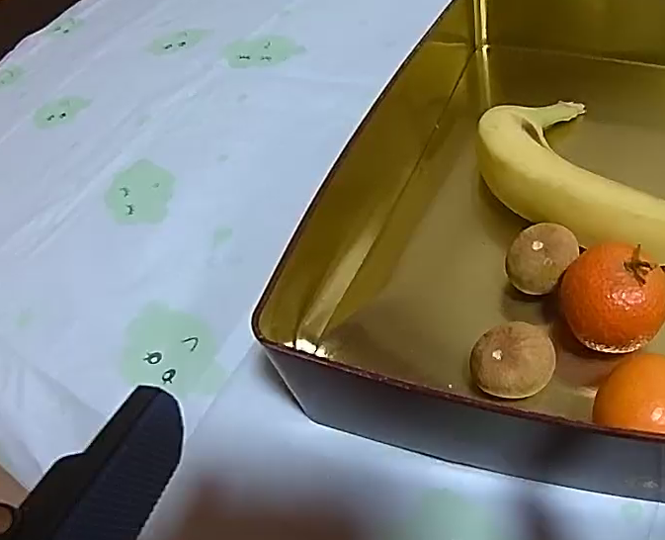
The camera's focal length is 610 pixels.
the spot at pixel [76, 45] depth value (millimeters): 566
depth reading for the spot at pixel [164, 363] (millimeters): 258
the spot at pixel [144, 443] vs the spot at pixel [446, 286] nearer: spot at pixel [144, 443]
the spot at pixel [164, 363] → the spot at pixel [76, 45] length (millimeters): 453
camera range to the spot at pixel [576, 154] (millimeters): 283
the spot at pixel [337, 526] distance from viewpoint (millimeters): 194
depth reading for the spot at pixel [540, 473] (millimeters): 178
